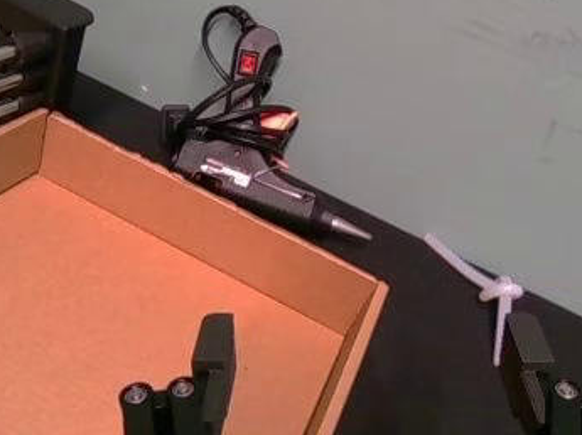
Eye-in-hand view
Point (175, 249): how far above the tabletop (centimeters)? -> around 0.0 cm
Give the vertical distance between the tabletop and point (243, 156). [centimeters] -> around 3.3 cm
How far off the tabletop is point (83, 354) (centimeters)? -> around 0.0 cm
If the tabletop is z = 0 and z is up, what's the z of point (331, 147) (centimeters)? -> around 3.4 cm
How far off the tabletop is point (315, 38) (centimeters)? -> around 9.8 cm
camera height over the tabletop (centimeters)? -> around 23.9 cm
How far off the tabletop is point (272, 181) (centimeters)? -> around 2.7 cm
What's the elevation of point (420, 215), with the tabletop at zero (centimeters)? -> around 1.7 cm
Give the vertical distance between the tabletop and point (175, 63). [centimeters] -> around 3.9 cm
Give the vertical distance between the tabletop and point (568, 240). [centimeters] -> around 4.7 cm
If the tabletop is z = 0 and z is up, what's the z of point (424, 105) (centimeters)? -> around 8.8 cm
